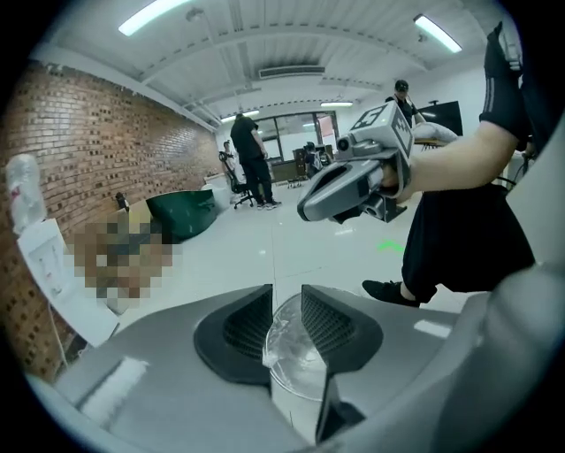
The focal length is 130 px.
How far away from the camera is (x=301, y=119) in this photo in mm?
3737

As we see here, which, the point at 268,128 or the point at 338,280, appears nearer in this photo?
the point at 338,280

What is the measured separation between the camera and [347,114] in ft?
11.718

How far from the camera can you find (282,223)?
4.718 feet

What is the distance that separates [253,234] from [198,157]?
2801mm

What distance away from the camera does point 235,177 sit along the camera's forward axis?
2.252 m

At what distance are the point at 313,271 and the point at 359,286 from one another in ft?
0.873

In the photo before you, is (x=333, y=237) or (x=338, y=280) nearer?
(x=338, y=280)

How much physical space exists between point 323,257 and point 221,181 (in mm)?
3007

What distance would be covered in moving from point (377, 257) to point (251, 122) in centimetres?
216.4

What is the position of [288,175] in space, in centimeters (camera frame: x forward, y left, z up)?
(382.1, -18.1, 151.7)

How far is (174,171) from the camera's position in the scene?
1.918m

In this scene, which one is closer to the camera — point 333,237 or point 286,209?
point 333,237

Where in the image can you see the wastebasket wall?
[295,412]

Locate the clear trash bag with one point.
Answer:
(295, 347)

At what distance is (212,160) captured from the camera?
3.409 meters

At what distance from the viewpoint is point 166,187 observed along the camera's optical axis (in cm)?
172.0

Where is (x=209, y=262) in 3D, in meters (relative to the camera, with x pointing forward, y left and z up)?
(1.042, 0.614, -0.306)

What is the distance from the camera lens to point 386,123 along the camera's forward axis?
98mm
